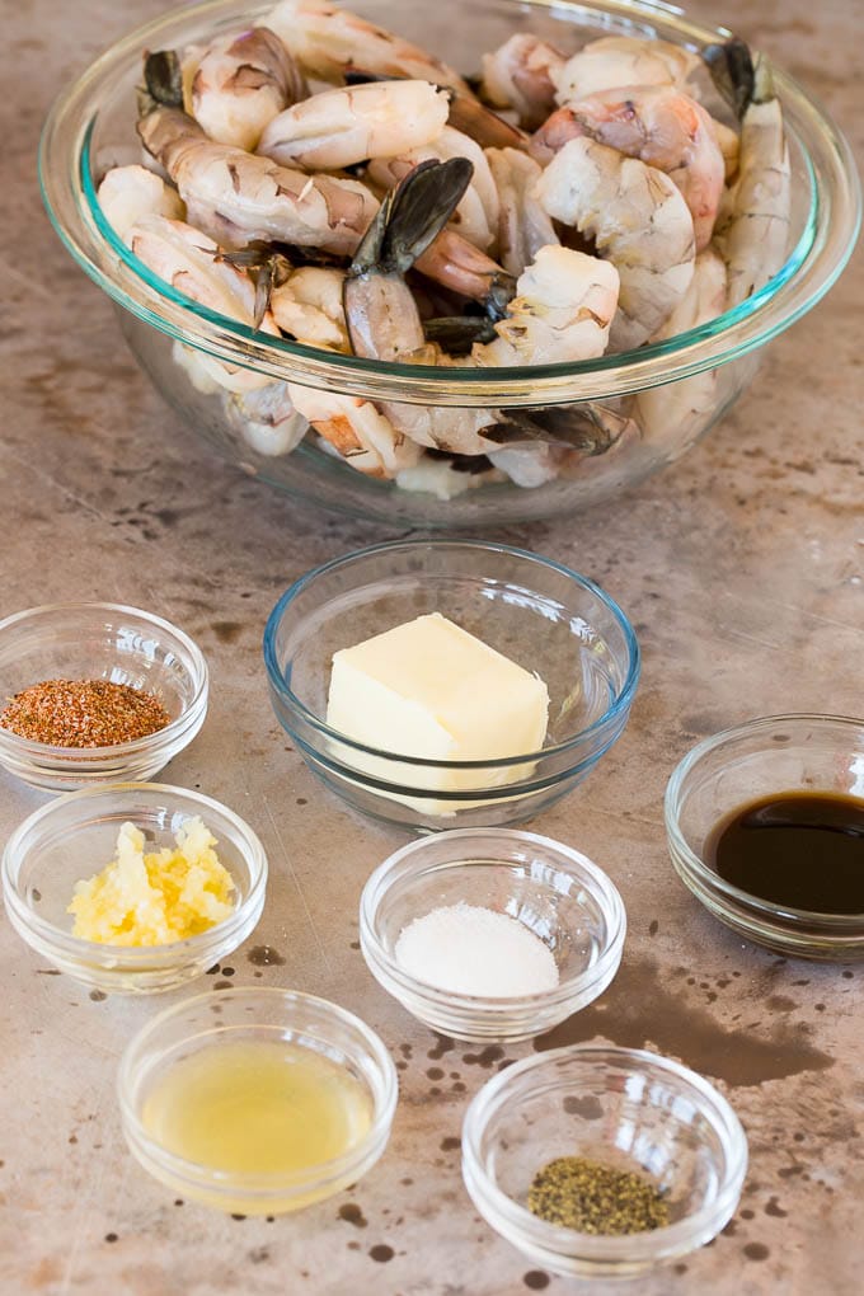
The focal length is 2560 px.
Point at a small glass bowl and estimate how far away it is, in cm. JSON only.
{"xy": [497, 618], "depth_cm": 77.5}
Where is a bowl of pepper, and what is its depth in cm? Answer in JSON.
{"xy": [602, 1160], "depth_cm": 62.2}
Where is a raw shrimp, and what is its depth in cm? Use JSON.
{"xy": [757, 195], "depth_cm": 80.7}
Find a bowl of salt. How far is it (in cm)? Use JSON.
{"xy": [489, 931], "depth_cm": 67.0}
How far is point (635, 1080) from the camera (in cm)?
63.6
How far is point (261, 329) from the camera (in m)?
0.74
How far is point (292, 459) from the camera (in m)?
0.80
